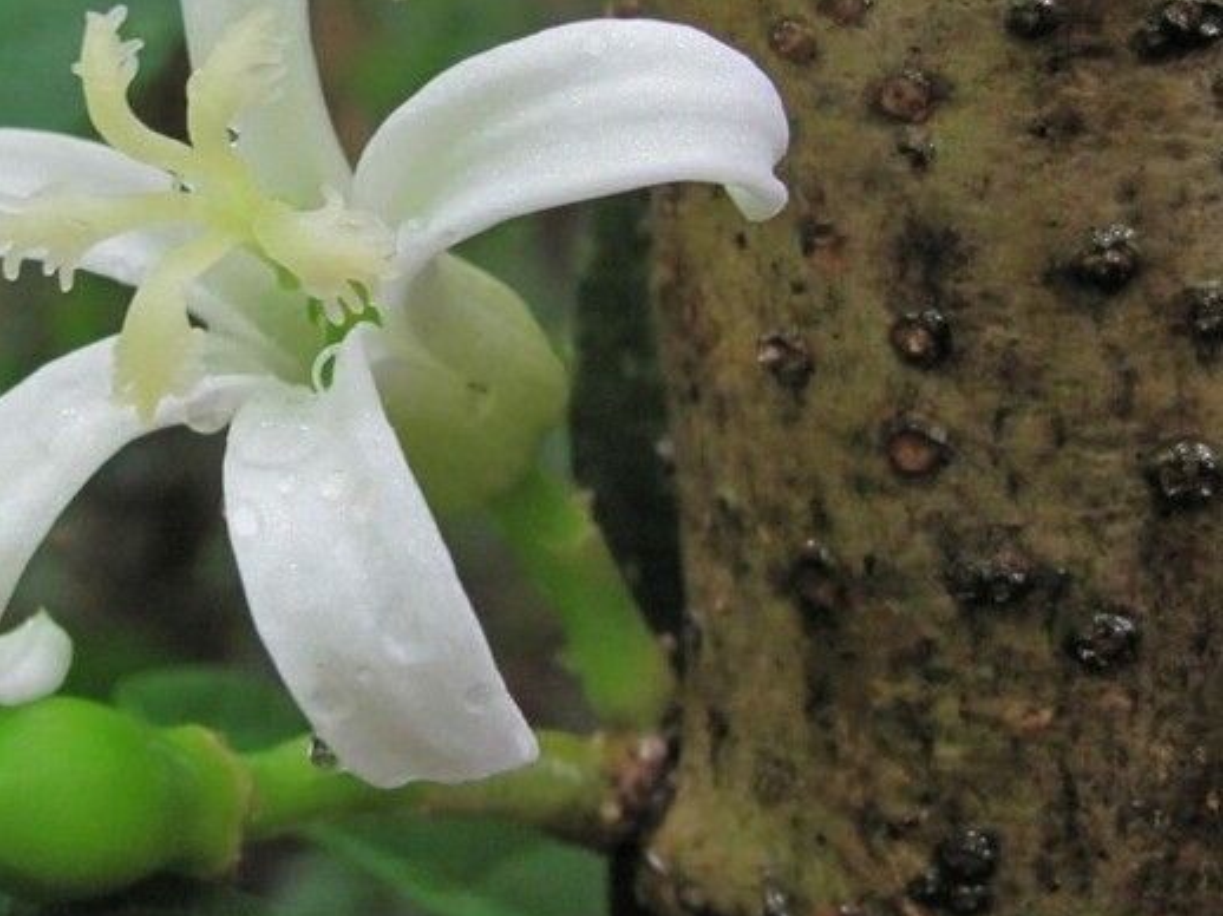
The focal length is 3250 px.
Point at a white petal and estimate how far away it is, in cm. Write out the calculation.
Position in the image: (362, 589)
Endpoints: (272, 395), (447, 777)
Apparent span = sqrt((447 - 272)**2 + (777 - 395)**2) = 420 px
Physical span ~ 1.3 cm
Depth = focal length * physical span / apparent span = 3250 * 1.3 / 420 = 10.1 cm
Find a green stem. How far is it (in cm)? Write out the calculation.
Position in the image: (520, 796)
Endpoints: (251, 796), (633, 782)
Apparent span = sqrt((633 - 251)**2 + (796 - 782)**2) = 382 px
Physical span ~ 1.5 cm
Depth = focal length * physical span / apparent span = 3250 * 1.5 / 382 = 12.8 cm
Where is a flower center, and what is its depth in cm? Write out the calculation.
Position in the image: (190, 206)
Endpoints: (76, 69), (350, 324)
Apparent span = sqrt((350 - 76)**2 + (324 - 69)**2) = 374 px
Physical span ~ 1.3 cm
Depth = focal length * physical span / apparent span = 3250 * 1.3 / 374 = 11.3 cm
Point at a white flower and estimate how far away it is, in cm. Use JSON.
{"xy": [267, 293], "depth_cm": 12.0}
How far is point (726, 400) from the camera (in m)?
0.12
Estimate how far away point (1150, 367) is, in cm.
10.8
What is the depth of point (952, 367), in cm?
11.0
